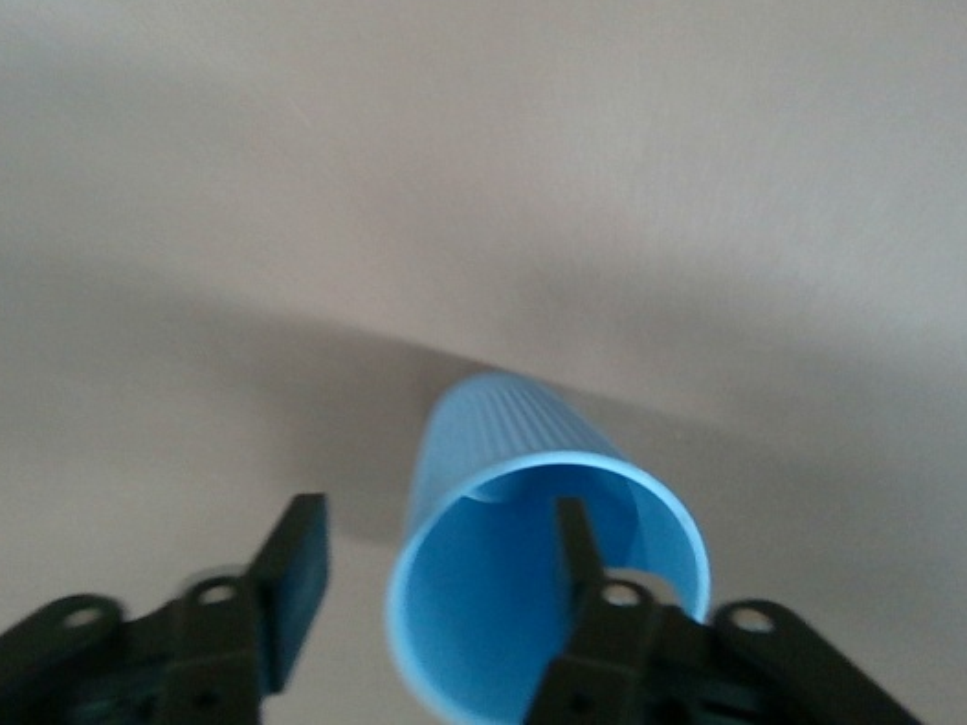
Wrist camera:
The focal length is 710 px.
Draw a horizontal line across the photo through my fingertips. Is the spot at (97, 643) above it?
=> no
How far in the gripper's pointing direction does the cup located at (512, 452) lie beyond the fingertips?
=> roughly 1.1 cm
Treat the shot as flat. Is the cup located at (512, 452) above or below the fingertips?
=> above
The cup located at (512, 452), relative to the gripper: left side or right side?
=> right
